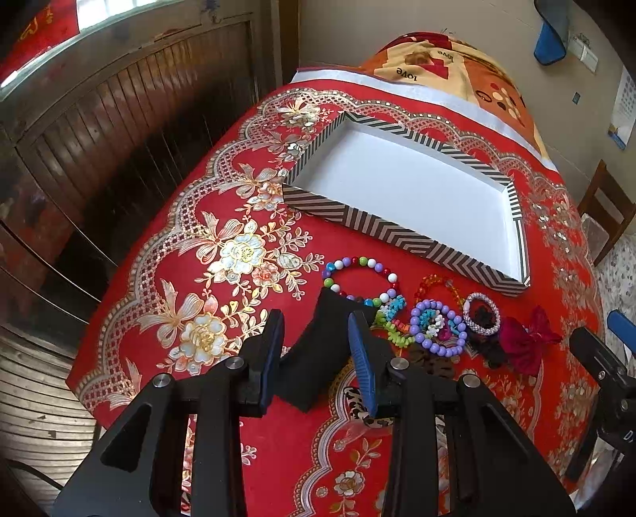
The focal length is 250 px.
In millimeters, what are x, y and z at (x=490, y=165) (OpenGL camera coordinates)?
(356, 194, -375)

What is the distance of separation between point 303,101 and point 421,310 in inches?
17.48

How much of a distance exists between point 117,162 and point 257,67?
509 millimetres

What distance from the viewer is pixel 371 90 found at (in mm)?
414

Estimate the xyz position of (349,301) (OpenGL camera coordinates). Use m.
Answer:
(0.031, -0.037, -0.218)

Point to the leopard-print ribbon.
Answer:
(357,403)

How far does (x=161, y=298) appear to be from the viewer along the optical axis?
0.234 m

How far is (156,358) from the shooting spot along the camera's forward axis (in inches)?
7.90

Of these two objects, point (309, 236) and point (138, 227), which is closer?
point (309, 236)

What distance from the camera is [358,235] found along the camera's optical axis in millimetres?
280

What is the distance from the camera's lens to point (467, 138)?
0.379 meters

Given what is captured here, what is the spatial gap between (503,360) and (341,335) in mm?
180

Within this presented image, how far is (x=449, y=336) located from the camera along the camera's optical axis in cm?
21.9

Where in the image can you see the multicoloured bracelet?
(360, 282)

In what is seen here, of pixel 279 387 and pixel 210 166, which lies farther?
pixel 210 166

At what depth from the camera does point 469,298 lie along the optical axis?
0.743ft

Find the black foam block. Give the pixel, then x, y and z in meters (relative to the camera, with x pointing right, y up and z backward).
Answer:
[318,350], at (0.003, -0.073, -0.191)

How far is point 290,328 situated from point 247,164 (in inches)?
9.97

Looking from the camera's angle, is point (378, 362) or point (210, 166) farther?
point (210, 166)

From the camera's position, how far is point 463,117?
0.386 m
